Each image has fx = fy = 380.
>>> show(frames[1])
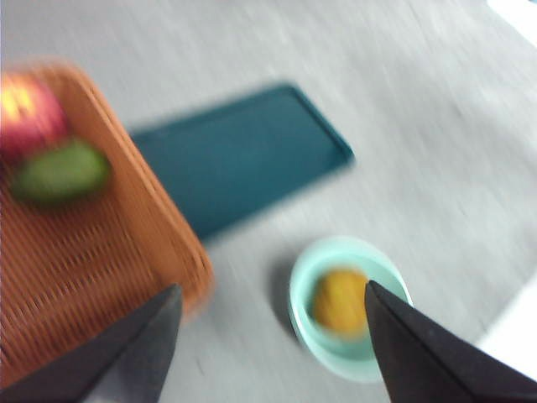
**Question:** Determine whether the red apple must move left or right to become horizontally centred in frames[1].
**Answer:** right

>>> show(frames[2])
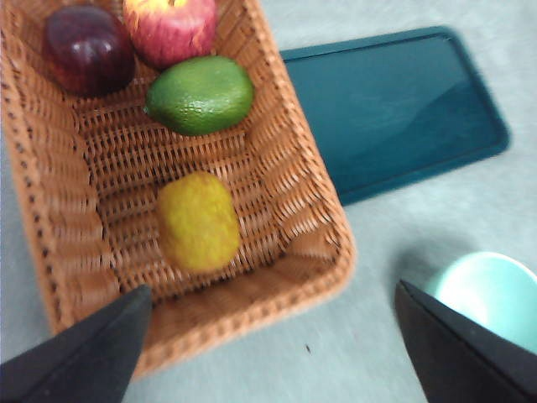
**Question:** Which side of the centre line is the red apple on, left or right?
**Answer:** left

